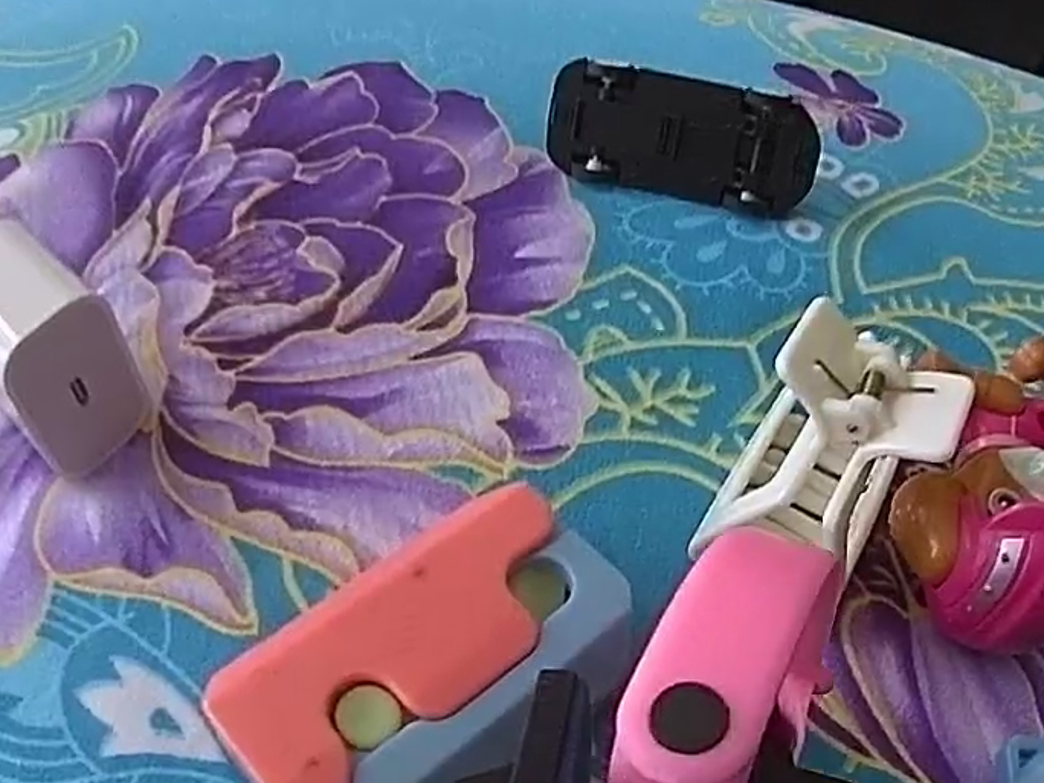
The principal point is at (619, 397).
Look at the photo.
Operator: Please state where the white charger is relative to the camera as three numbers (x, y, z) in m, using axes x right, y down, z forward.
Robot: (-0.114, -0.020, 0.150)
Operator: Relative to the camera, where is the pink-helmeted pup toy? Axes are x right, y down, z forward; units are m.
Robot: (0.067, 0.018, 0.161)
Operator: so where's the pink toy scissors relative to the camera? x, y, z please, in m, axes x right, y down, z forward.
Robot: (0.007, 0.026, 0.101)
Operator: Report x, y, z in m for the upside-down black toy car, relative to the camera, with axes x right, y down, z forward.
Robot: (0.010, -0.086, 0.244)
